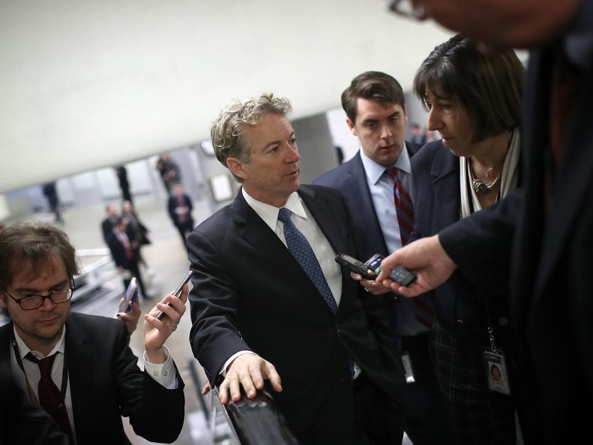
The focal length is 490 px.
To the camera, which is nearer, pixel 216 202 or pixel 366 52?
pixel 366 52

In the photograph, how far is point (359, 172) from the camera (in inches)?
112

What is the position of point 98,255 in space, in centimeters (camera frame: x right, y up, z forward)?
(-472, -78, 1154)

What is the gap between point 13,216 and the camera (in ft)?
64.8

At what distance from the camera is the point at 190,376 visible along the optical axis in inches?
173

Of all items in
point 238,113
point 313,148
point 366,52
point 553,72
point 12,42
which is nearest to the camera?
point 553,72

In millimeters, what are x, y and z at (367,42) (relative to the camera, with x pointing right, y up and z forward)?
(457, 1162, 3157)

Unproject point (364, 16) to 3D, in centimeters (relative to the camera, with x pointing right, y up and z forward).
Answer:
(43, 131, 309)

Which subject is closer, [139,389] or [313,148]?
[139,389]

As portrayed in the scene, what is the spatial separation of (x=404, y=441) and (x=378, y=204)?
1.52 meters

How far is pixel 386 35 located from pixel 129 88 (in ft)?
5.41

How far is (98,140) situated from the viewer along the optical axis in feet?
9.04

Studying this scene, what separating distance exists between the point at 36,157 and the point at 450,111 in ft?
7.28

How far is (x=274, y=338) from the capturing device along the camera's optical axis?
6.44 feet

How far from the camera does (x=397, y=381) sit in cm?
212

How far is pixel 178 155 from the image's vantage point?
1646cm

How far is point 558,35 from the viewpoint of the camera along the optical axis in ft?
2.39

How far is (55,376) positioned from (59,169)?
1.33 meters

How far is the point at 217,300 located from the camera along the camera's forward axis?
1.83 metres

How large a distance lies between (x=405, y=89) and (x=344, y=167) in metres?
0.89

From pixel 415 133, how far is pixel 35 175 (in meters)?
7.61

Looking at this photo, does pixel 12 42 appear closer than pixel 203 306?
No

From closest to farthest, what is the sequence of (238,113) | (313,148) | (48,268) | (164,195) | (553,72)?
1. (553,72)
2. (48,268)
3. (238,113)
4. (313,148)
5. (164,195)
